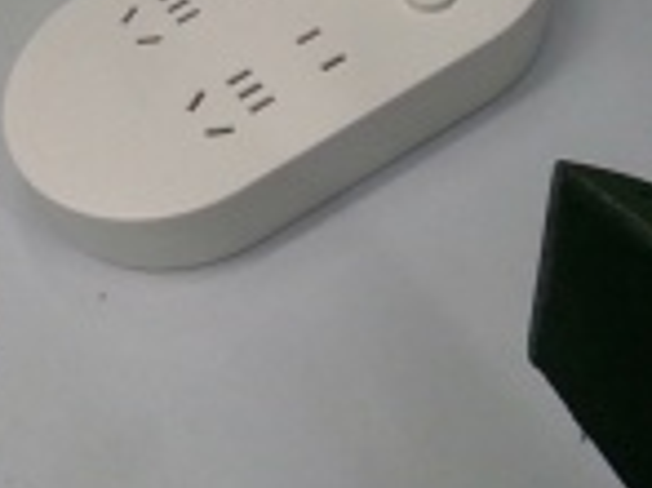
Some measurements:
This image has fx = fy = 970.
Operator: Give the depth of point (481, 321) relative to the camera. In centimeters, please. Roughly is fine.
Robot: Approximately 27 cm.
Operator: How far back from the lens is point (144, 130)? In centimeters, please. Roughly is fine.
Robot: Approximately 27 cm.
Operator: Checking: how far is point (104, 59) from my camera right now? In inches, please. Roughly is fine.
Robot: Approximately 11 in.
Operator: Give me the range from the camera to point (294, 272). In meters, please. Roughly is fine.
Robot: Approximately 0.28 m.
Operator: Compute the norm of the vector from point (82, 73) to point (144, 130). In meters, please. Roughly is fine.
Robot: Approximately 0.03 m.
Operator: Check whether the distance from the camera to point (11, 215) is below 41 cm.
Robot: Yes.
